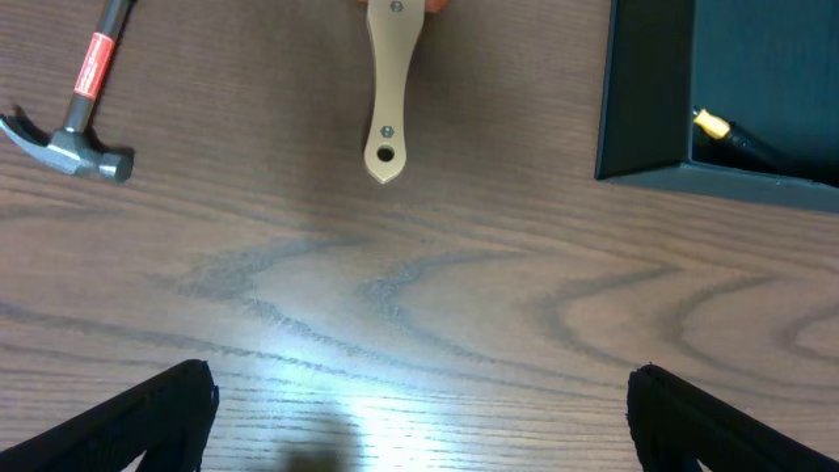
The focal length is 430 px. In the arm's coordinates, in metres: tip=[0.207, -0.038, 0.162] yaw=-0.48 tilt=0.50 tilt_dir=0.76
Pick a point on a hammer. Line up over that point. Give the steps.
Hammer: pixel (68, 152)
Going straight down, the gripper lands at: (373, 295)
Offset right in the image ≈ -0.164 m
Offset up in the image ≈ 0.079 m
Image right, in the arm's axes = (cos(yaw), sin(yaw)) = (cos(-0.48), sin(-0.48)) = (0.887, -0.462)
Image up, in the arm's axes = (-sin(yaw), cos(yaw)) = (0.462, 0.887)
Move = offset right × image right + offset up × image up = -0.164 × (0.887, -0.462) + 0.079 × (0.462, 0.887) = (-0.109, 0.146) m
Target = tip + move = (0.207, -0.038) + (-0.109, 0.146) = (0.098, 0.108) m
Distance to move = √((-0.109)² + 0.146²) = 0.182 m
Lined up to begin with (within 0.02 m)? 0.182 ≥ 0.02, so no
